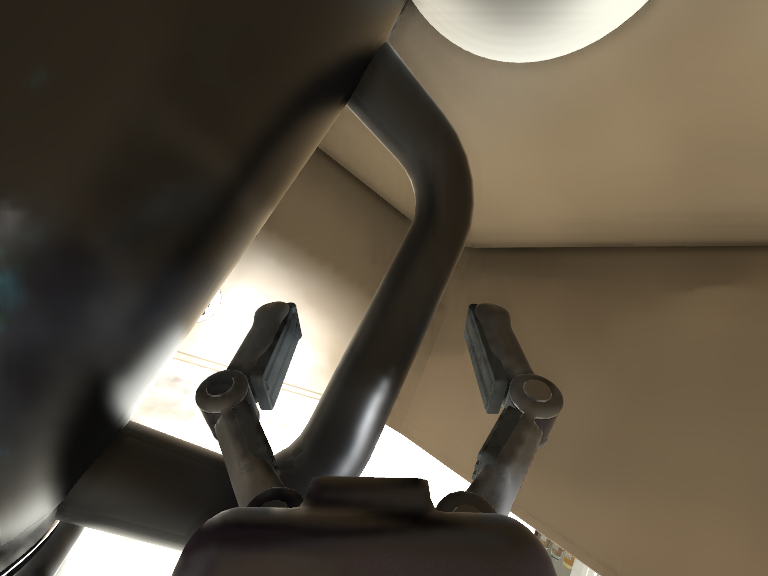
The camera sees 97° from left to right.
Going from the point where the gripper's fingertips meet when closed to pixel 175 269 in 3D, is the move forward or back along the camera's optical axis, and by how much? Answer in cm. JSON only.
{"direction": "back", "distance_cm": 5.1}

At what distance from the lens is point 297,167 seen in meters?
0.10

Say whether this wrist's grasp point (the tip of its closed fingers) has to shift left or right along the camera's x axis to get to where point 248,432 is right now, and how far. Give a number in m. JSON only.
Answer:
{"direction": "left", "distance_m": 0.030}

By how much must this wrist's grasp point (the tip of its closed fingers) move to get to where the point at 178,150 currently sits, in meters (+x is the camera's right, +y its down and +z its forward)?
(-0.034, -0.037, -0.062)

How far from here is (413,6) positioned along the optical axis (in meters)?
0.13

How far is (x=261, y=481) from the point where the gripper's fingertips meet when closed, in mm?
60

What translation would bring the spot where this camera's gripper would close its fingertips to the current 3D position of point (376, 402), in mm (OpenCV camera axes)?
(-2, 22, -13)

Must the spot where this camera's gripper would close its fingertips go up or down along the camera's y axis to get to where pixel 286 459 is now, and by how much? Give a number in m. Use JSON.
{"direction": "down", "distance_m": 0.039}

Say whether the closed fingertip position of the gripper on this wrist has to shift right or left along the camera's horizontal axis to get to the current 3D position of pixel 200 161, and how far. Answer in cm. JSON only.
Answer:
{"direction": "left", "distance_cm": 3.2}

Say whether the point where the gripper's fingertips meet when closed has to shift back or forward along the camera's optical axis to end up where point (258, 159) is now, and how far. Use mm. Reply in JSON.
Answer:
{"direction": "back", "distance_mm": 45}

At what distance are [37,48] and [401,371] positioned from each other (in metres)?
0.10

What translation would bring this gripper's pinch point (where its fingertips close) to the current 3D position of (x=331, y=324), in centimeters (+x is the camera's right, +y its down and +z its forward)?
(-4.2, 1.6, 15.8)

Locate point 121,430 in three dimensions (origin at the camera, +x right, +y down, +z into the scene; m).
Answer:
(-0.067, 0.037, 0.087)

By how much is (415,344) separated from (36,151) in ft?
0.32

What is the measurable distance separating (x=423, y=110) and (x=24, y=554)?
6.09 inches

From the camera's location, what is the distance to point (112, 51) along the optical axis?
46 millimetres

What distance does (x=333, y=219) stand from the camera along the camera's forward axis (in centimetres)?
27.0

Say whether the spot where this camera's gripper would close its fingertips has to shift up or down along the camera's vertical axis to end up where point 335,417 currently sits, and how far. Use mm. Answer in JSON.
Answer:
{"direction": "down", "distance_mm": 26}

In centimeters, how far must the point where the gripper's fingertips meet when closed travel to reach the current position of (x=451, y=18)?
11.5

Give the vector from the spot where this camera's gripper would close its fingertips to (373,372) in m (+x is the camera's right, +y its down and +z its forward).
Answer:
(-0.003, 0.013, -0.012)
